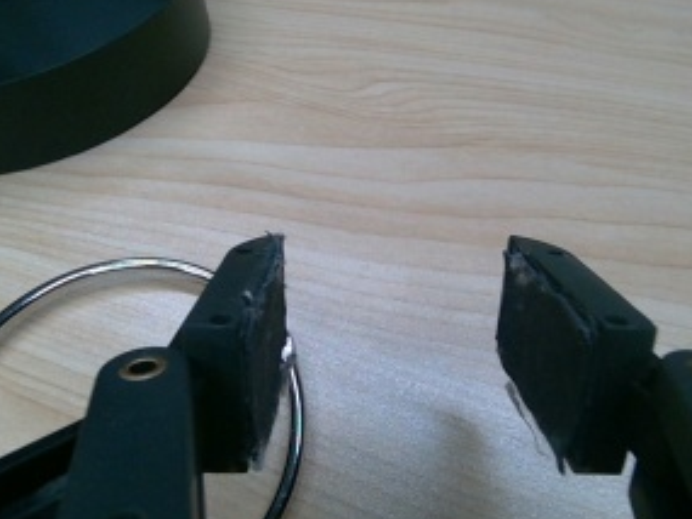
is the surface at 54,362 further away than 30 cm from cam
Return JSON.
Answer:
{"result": false}
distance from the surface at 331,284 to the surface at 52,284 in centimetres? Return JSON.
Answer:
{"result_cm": 7.5}
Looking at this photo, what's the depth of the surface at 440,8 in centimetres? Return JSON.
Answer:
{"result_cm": 23.6}
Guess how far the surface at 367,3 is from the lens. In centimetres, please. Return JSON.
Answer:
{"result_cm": 23.9}
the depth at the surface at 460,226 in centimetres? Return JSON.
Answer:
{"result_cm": 15.7}
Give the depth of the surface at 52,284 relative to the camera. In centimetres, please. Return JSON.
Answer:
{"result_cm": 14.2}
